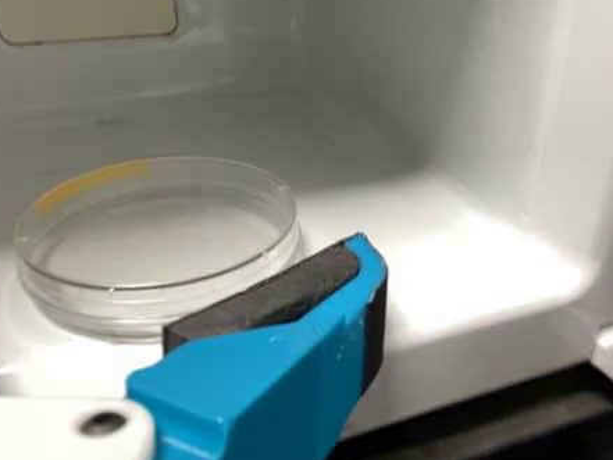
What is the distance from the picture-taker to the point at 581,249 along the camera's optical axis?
21.2cm

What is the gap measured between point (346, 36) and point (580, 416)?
23.2 cm

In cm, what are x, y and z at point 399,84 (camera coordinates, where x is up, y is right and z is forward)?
(7.3, 4.7, 31.0)

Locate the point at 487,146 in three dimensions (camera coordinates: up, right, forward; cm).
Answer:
(3.3, 7.2, 25.0)

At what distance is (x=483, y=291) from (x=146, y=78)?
0.901 feet

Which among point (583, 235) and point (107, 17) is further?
point (107, 17)

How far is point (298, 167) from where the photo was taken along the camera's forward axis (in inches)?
12.17

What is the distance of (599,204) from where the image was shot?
200mm

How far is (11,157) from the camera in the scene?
0.326 metres

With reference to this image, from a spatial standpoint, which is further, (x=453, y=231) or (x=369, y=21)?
(x=369, y=21)

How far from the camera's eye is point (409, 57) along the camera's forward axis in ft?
0.973

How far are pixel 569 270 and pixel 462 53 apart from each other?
0.098 meters

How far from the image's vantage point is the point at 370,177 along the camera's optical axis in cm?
29.7

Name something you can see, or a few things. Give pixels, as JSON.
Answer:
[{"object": "petri dish", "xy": [157, 235]}]

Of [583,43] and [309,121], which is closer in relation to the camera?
[583,43]

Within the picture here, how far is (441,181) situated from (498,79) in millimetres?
61

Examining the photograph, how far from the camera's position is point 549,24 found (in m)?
0.204

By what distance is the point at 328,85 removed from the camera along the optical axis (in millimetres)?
390
